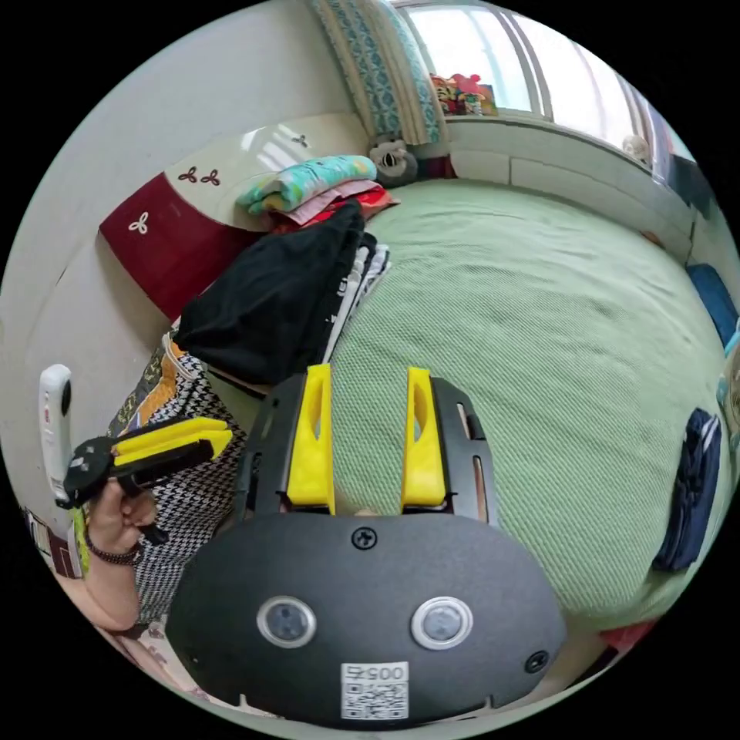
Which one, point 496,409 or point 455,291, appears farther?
point 455,291

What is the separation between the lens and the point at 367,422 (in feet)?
1.116

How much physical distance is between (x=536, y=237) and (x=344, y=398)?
0.802 metres

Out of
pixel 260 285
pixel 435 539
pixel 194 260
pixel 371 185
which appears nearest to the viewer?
pixel 435 539

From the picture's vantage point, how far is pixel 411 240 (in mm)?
627

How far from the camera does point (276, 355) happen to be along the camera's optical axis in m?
0.339

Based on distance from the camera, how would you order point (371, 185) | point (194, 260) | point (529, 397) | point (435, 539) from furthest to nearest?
point (371, 185), point (194, 260), point (529, 397), point (435, 539)

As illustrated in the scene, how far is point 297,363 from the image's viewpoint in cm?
34.9

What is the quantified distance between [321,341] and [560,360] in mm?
426

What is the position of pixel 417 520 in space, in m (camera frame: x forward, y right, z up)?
(0.050, 0.012, -0.039)

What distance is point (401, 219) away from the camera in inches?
30.37

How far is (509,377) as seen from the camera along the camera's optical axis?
0.311 m

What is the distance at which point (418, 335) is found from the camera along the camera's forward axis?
39.5cm

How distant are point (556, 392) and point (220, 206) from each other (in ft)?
4.286

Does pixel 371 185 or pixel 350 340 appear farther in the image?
pixel 371 185

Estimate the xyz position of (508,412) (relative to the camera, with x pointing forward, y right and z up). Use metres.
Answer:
(0.285, 0.203, -0.055)

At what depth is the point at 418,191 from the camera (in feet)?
3.311

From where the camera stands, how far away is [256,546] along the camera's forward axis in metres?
0.042

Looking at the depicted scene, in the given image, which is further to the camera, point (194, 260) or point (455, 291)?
point (194, 260)

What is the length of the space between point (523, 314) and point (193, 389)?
90.7 cm

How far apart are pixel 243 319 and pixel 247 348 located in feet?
0.172

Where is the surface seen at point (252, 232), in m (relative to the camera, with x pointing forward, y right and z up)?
(0.806, -0.584, 0.690)

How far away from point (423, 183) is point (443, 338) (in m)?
1.434
